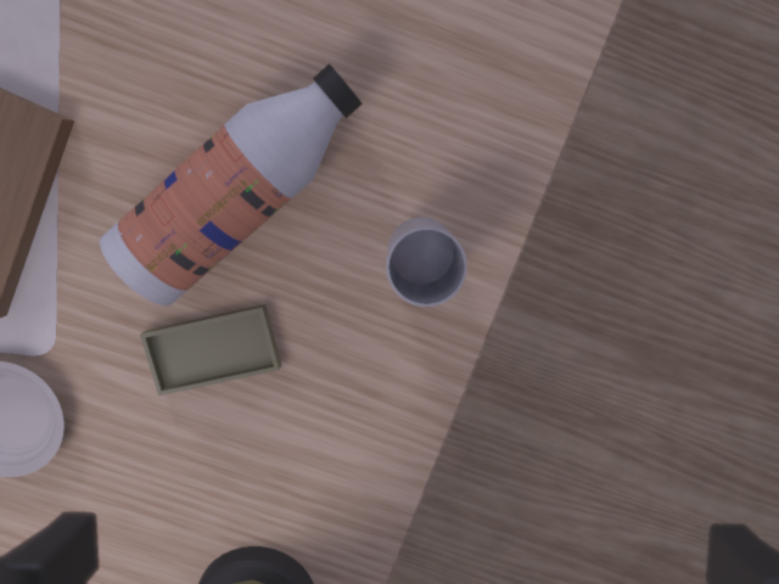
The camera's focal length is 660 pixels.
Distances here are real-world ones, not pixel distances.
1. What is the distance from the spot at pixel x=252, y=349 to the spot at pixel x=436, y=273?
Around 0.14 m
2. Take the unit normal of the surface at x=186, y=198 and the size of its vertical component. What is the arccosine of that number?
Around 16 deg
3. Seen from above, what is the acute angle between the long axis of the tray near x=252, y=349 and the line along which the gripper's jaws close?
Around 13 deg
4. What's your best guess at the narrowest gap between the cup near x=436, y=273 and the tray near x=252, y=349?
Around 0.09 m
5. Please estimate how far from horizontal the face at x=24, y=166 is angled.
Around 0 deg
